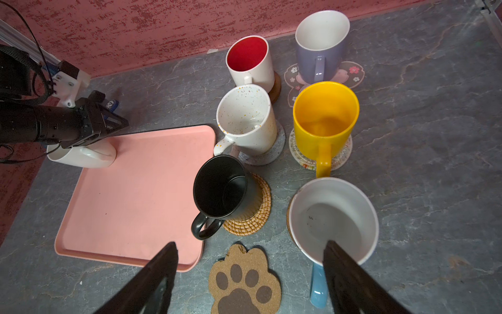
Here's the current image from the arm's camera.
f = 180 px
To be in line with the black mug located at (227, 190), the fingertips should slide 3.5cm left.
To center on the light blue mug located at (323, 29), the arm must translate right.
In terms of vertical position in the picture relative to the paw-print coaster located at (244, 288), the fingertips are further up.
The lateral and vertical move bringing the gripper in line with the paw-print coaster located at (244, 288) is 0.3cm left and 21.1cm down.
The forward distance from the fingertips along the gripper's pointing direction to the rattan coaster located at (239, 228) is 15.7cm.
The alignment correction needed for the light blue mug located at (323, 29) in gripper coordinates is 14.6cm right and 13.1cm up.
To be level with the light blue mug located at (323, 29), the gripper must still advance 32.8cm.
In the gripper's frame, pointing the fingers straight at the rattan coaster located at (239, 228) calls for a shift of 1.2cm left and 16.1cm down.
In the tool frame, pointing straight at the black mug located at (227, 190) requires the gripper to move down.
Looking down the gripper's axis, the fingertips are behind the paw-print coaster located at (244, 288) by 9.3cm.
